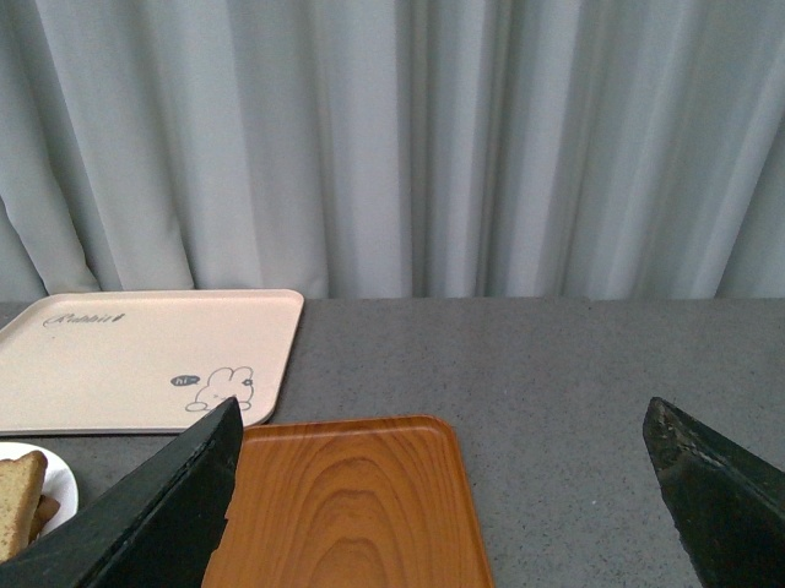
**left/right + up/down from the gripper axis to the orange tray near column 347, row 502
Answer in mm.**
left: 46 millimeters, down: 277 millimeters

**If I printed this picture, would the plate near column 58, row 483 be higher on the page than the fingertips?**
no

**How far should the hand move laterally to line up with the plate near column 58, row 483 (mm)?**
left: 283 millimeters

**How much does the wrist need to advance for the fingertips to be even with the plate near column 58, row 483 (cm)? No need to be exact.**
19 centimeters

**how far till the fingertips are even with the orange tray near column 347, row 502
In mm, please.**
188 millimeters

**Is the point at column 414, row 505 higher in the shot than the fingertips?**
no

